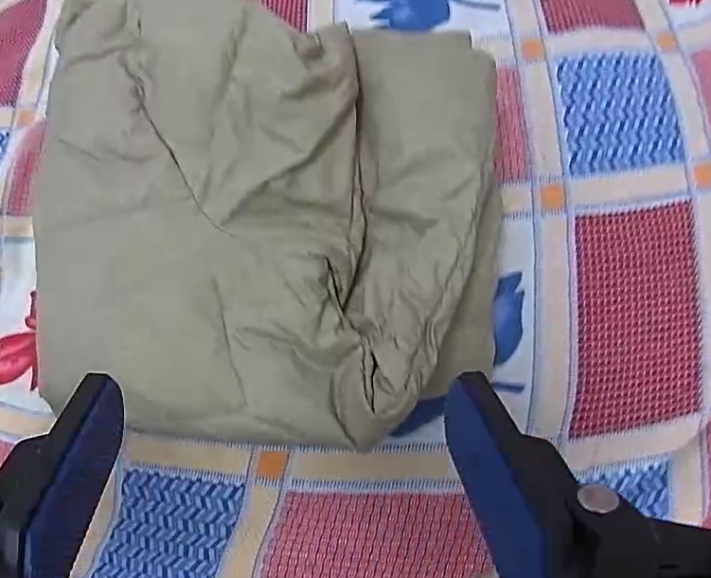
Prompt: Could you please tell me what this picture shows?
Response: A folded, wrinkled khaki-coloured cloth item lies on a colourful patterned fabric, with two dark gripper fingers reaching in from the bottom corners.

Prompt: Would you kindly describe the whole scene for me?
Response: A piece of folded khaki fabric with many creases rests on a cloth patterned with red and blue checks, cream bands, small orange squares and flower shapes. Two black gripper fingers with blue inner surfaces are visible at the lower left and lower right. The view looks down on the fabric from above.

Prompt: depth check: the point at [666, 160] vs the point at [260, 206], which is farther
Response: the point at [666, 160]

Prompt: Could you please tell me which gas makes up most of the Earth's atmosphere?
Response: Nitrogen.

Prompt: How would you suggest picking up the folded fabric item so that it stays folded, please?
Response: Support it from underneath, keeping it level.

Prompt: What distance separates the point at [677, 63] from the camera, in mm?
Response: approximately 390 mm

